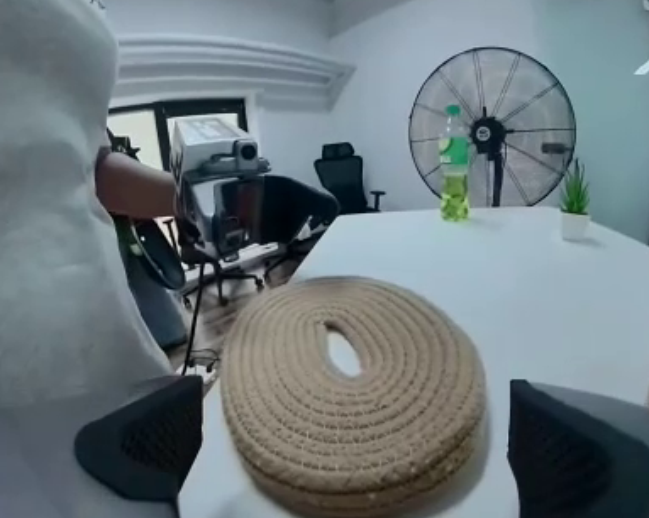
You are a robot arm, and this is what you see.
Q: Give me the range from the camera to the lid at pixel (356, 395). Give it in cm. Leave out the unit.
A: 13.1
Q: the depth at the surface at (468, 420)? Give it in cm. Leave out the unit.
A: 10.2
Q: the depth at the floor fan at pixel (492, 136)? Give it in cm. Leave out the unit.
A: 95.8
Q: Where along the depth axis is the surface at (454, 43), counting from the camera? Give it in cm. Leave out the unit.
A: 154.3
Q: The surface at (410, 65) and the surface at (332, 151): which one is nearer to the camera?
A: surface at (410, 65)
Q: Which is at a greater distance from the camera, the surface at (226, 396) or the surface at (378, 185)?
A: surface at (378, 185)
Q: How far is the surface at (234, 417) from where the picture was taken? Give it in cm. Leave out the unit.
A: 12.9
